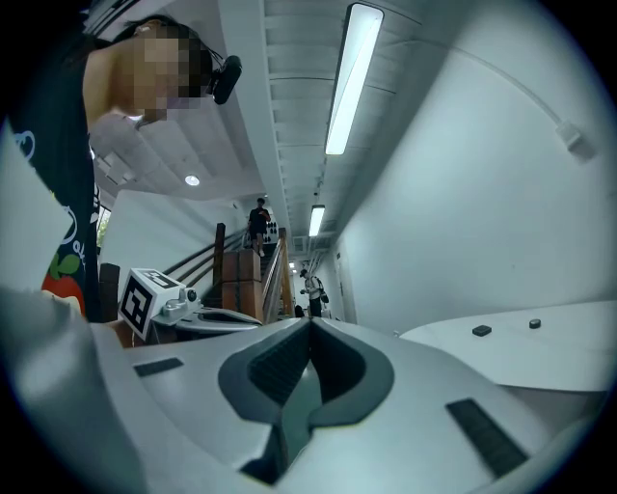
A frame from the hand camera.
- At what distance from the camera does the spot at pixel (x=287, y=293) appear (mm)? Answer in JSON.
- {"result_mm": 2555}
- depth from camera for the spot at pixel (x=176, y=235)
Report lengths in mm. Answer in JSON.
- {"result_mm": 1691}
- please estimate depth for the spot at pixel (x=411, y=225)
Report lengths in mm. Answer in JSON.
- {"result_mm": 1136}
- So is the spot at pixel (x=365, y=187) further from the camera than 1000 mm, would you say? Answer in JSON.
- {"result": true}
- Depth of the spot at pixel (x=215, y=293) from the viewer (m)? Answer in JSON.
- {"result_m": 2.235}
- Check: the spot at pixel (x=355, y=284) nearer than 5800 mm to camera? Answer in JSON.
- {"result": true}
